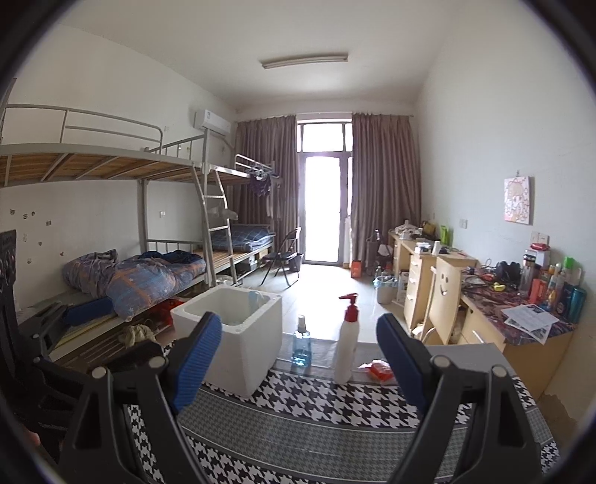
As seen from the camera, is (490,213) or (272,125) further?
(272,125)

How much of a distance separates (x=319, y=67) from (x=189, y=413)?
141.23 inches

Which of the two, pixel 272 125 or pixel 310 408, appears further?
pixel 272 125

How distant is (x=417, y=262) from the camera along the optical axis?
174.5 centimetres

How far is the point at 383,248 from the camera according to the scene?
3058 mm

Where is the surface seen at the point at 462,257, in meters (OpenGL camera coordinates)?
(1.388, -0.031, -1.578)

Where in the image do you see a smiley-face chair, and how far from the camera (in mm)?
(443,294), 1050 mm

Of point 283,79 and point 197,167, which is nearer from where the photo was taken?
point 197,167

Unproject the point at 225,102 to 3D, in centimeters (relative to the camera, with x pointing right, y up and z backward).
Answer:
(-134.7, 277.8, -338.1)

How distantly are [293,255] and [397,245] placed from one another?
1421 millimetres

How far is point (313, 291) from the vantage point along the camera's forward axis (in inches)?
114.51

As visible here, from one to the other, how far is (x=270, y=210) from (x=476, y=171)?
289.7cm

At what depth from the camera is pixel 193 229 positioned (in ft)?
10.51

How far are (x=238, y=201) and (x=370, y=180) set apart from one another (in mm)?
2365

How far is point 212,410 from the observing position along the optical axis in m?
0.32

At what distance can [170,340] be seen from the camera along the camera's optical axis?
5.177 ft

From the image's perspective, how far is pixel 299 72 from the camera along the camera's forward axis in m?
2.55

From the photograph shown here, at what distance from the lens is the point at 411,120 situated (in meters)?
3.08
